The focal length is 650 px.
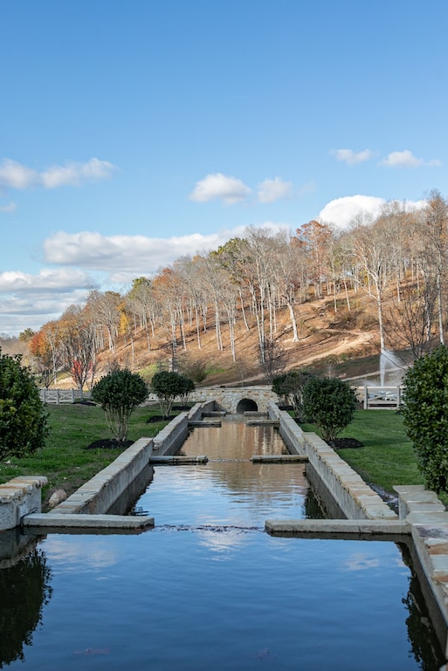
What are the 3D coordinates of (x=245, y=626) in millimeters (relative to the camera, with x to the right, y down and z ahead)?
(152, 2024, 4562)

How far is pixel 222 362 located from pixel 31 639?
58592 millimetres

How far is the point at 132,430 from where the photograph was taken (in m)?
19.5

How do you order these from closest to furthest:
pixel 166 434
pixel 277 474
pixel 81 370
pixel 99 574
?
pixel 99 574
pixel 277 474
pixel 166 434
pixel 81 370

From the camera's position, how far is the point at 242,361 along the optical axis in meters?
59.6

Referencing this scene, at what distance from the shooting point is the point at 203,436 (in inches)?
827

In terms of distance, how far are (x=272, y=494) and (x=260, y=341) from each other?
43.5 m

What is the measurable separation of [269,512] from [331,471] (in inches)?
68.5

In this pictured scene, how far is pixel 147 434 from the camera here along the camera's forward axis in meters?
18.6

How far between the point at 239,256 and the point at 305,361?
2323 centimetres

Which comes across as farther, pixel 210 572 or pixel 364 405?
pixel 364 405

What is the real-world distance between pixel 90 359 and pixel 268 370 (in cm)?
1263

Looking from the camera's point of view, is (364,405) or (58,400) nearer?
(364,405)

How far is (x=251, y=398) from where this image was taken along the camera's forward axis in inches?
1506

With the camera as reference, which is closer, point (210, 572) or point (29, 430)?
point (210, 572)

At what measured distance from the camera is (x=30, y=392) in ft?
27.0

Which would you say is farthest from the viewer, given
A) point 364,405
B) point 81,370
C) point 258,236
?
point 258,236

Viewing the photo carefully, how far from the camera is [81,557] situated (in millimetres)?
6283

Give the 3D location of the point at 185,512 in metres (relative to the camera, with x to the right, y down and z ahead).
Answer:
(-0.52, 2.42, 8.92)

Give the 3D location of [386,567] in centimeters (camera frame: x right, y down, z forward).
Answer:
(147, 210, 592)

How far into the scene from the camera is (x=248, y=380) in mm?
52789

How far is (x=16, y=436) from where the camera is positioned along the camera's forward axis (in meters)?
7.94

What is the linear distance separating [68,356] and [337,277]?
140ft
